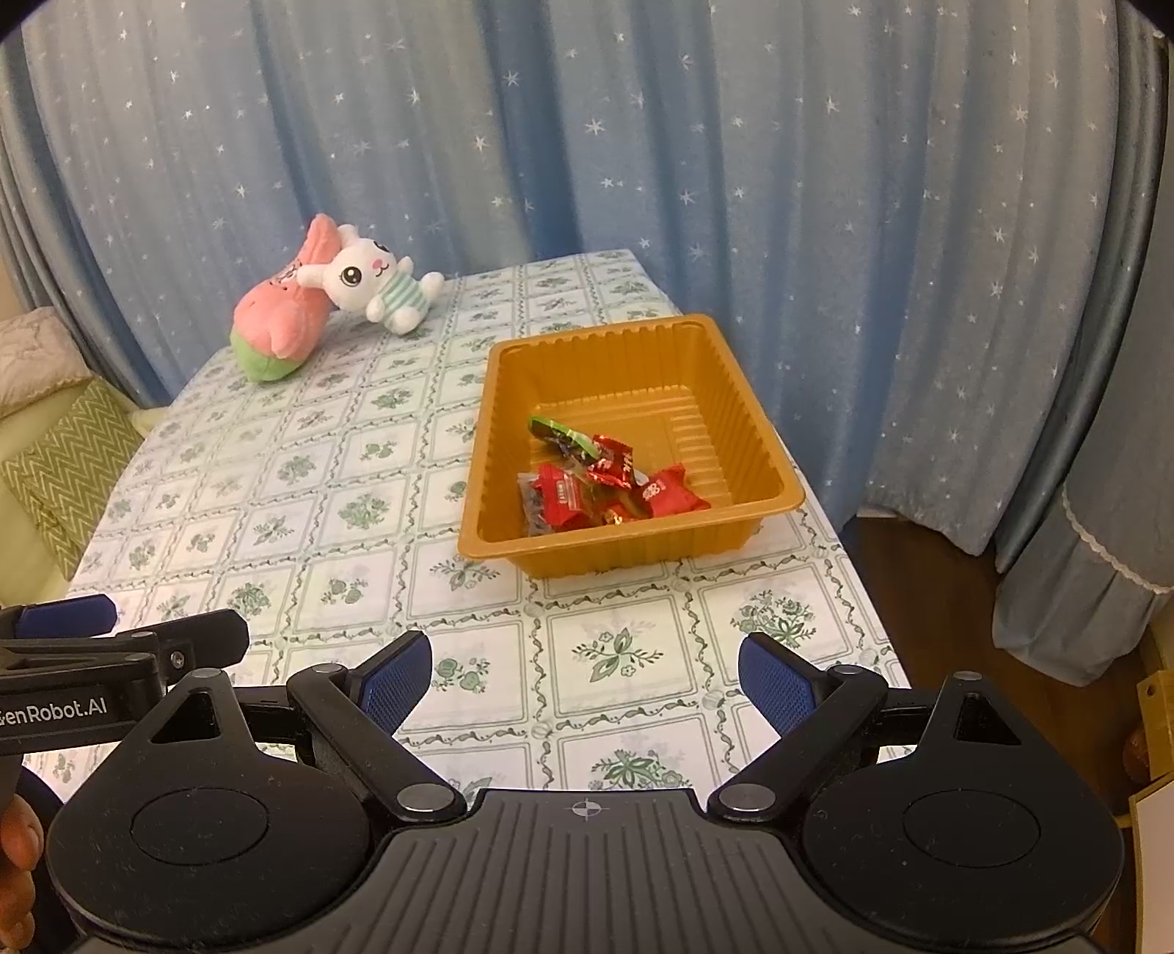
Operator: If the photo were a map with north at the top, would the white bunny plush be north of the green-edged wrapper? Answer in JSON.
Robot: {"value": "yes"}
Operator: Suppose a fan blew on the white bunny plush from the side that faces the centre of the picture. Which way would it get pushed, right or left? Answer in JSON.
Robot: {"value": "left"}
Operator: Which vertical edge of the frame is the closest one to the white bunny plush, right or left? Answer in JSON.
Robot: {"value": "left"}
